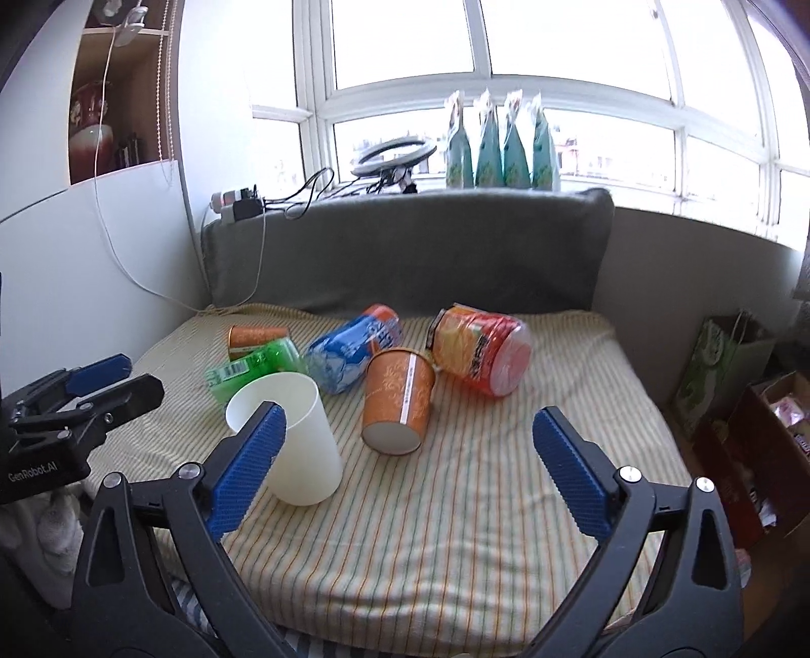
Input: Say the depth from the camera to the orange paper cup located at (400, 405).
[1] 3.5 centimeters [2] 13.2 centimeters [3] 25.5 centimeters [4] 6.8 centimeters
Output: 3
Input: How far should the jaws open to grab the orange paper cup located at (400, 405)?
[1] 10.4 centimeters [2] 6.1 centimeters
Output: 2
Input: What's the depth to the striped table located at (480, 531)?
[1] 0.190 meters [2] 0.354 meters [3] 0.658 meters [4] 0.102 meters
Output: 1
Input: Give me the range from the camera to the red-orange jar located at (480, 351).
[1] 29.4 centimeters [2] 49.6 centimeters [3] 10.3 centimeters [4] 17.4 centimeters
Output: 1
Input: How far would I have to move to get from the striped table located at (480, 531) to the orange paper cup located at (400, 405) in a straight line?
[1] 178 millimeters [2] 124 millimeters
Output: 2
